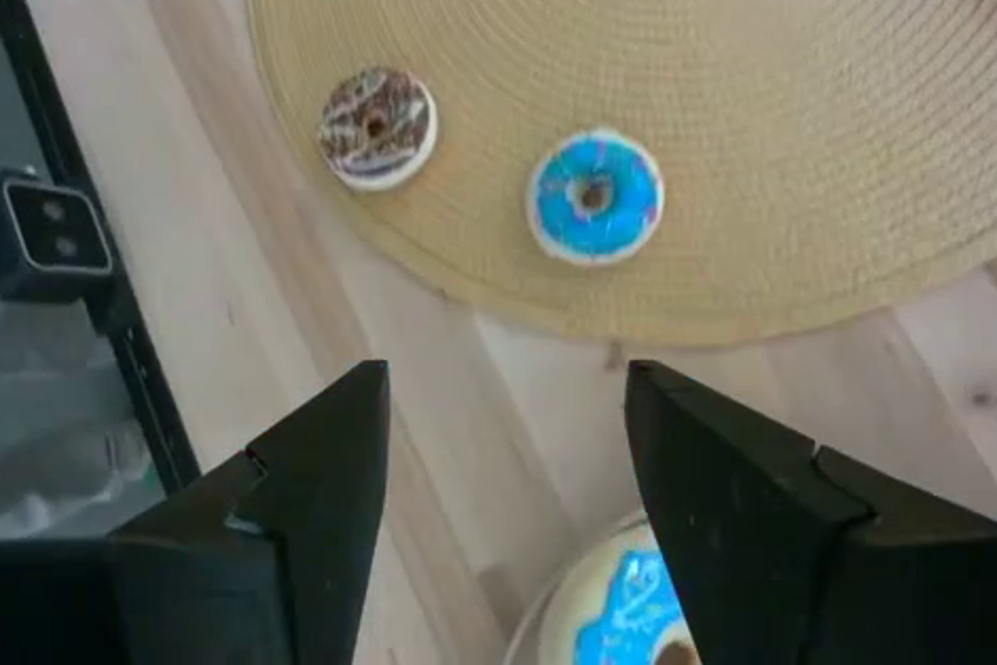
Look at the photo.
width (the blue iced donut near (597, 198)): 4.8 centimeters
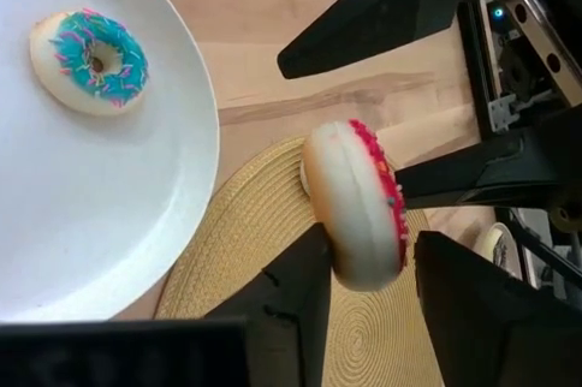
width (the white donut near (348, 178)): 2.2 centimeters
